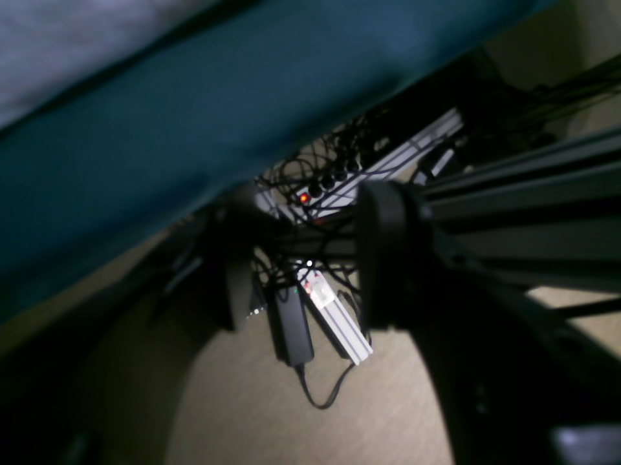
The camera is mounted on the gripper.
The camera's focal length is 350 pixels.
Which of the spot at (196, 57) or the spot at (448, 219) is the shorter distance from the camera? Closer: the spot at (196, 57)
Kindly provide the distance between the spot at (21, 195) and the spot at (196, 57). About 104mm.
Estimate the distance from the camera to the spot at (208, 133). Somewhere near 180mm.
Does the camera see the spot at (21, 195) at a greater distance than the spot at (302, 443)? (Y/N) N
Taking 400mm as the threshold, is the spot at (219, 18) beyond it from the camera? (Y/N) N
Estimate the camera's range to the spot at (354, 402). The camera is 970mm from the spot at (354, 402).
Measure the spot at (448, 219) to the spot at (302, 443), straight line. Best guess: 920mm.
